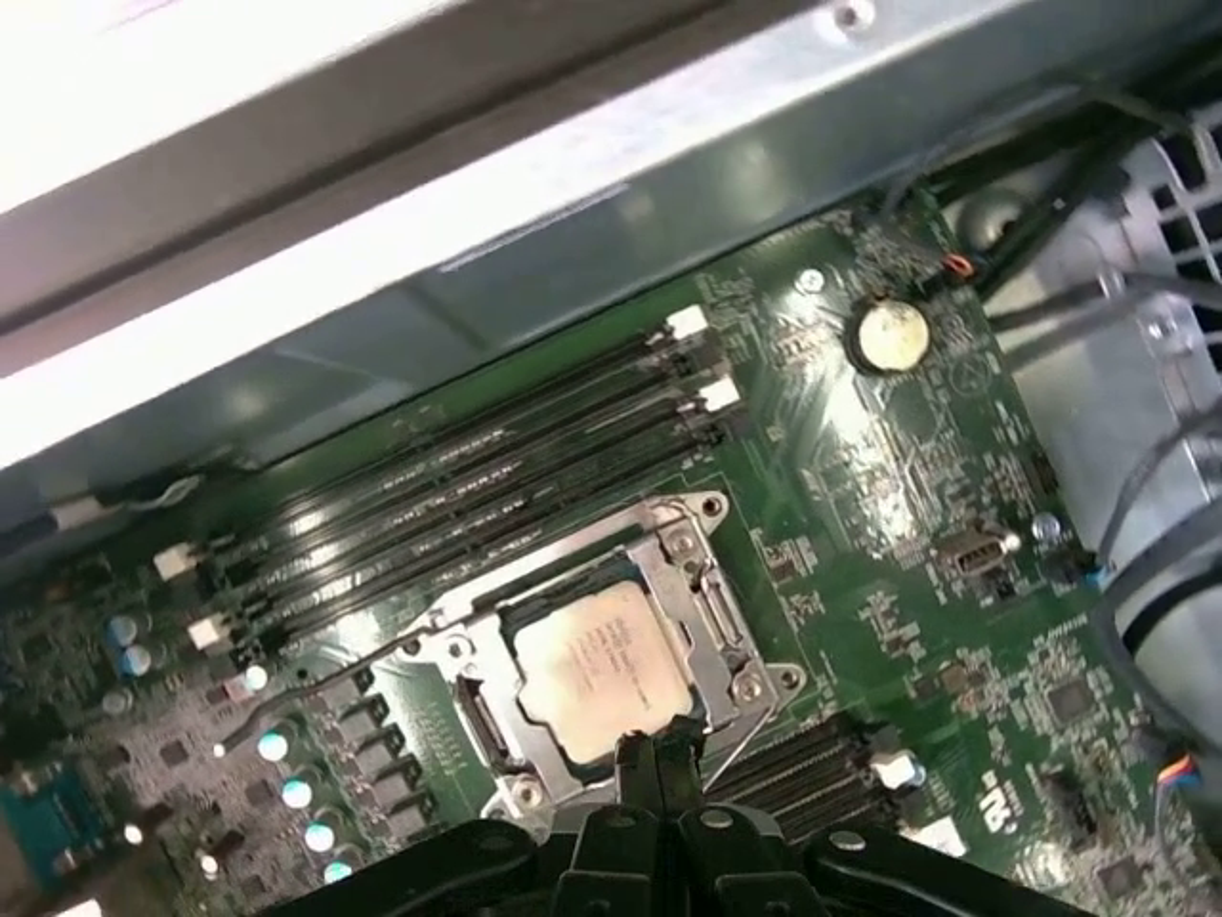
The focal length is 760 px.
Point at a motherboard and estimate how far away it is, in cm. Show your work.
Location: (753, 505)
Endpoints: (77, 556), (1087, 556)
Span in pixels = 1087 - 77 = 1010 px
Actual span ~ 28.6 cm
Distance = focal length * actual span / span in pixels = 760 * 28.6 / 1010 = 21.5 cm
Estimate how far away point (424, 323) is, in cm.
13.8
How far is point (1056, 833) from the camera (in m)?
0.229
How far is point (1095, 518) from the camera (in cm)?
23.9
